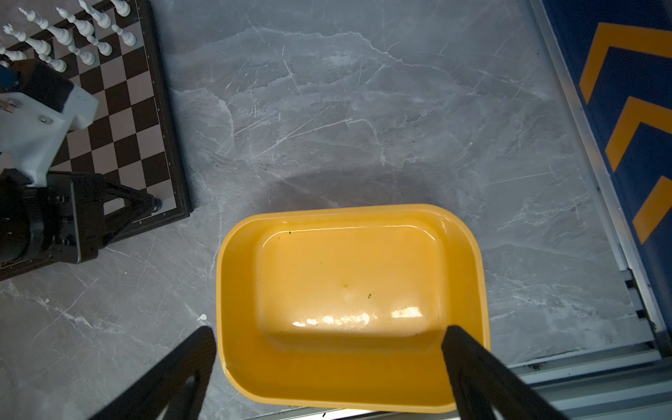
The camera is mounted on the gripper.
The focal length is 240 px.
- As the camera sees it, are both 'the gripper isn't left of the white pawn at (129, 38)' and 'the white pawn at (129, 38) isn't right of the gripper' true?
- Yes
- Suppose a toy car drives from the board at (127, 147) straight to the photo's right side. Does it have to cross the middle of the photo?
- Yes
